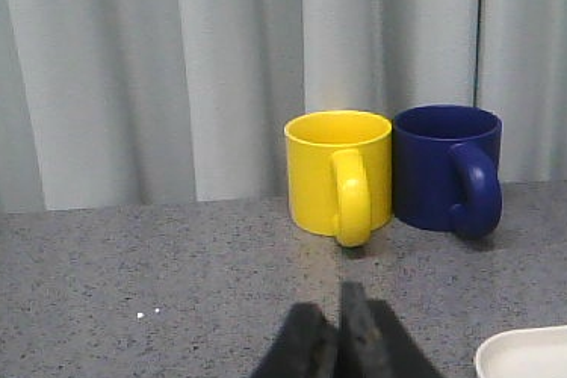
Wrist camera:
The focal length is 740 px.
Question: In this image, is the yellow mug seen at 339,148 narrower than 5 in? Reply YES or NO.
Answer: YES

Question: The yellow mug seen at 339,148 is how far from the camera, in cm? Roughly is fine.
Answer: 57

